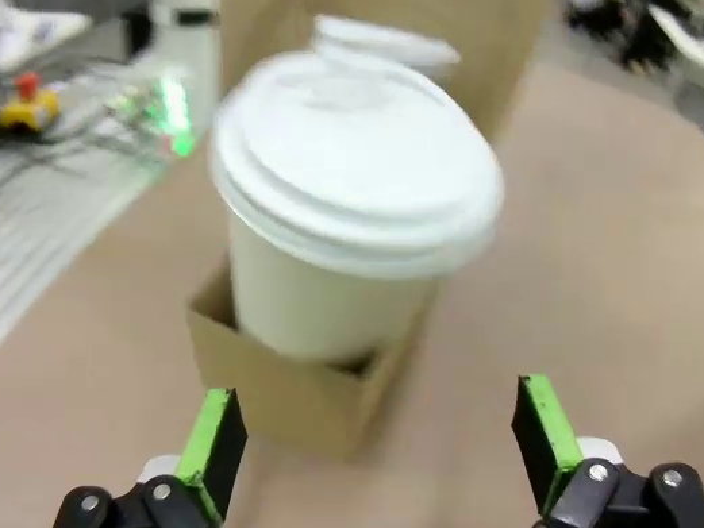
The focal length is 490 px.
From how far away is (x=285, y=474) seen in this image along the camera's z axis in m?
0.239

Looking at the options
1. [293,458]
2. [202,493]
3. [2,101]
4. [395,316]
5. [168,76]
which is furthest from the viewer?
[2,101]

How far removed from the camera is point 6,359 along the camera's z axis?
0.263 metres

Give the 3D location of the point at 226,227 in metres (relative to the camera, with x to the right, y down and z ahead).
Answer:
(-0.095, -0.028, 0.363)

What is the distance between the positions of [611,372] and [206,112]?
0.612 m

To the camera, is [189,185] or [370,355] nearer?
[370,355]

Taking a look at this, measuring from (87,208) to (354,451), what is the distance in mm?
547

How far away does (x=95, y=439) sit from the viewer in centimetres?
23.7

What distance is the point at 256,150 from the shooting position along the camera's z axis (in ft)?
0.436

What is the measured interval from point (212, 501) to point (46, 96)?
0.874 metres

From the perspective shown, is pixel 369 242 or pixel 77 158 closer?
pixel 369 242

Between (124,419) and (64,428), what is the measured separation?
1.55 inches

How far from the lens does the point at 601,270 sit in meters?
0.369

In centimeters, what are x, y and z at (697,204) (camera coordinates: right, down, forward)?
(39.5, -6.9, 46.3)

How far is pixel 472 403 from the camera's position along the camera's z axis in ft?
0.911

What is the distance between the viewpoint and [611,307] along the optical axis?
13.42 inches

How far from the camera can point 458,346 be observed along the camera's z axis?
1.004 ft

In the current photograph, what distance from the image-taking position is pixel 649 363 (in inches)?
12.00

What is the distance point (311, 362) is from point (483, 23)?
0.172 meters

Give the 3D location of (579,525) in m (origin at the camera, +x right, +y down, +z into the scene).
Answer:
(0.044, 0.052, 0.080)

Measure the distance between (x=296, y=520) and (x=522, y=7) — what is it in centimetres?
26.9

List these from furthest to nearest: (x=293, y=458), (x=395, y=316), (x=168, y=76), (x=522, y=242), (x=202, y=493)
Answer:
(x=168, y=76) → (x=522, y=242) → (x=293, y=458) → (x=395, y=316) → (x=202, y=493)

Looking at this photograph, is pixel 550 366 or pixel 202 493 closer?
pixel 202 493
